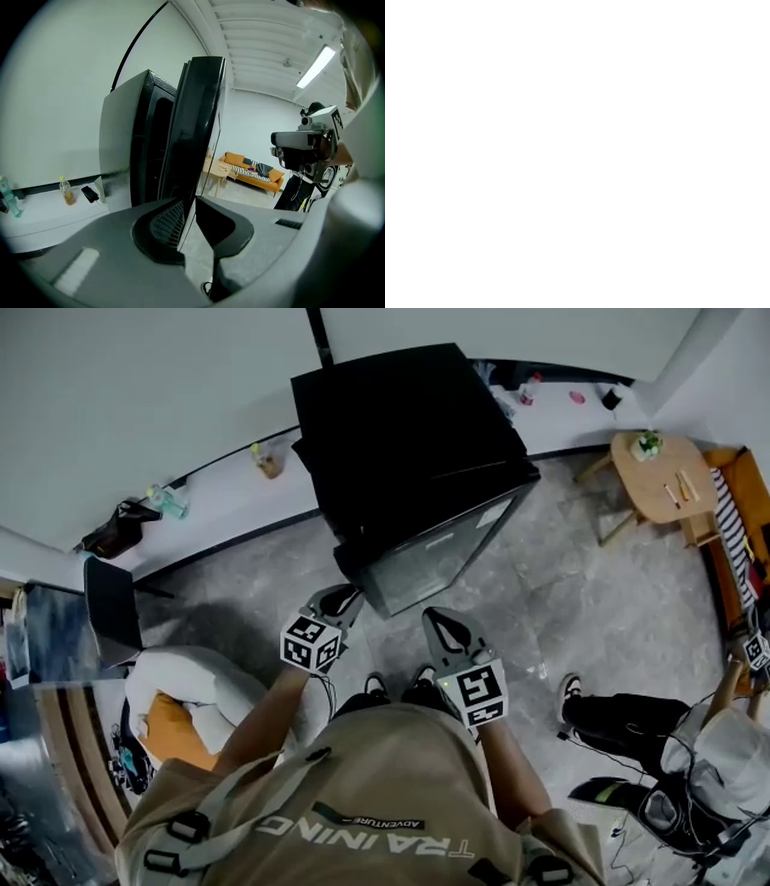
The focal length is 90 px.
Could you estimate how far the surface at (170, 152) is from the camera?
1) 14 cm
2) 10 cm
2
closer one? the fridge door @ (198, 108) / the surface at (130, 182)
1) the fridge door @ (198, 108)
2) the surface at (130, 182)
1
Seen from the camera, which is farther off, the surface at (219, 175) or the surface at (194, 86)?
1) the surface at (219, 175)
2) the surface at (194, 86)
1
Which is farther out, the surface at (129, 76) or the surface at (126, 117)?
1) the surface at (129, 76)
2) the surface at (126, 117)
1
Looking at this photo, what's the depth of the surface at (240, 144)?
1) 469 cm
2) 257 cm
2
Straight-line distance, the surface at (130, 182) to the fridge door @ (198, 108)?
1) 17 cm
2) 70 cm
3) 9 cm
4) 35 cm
1
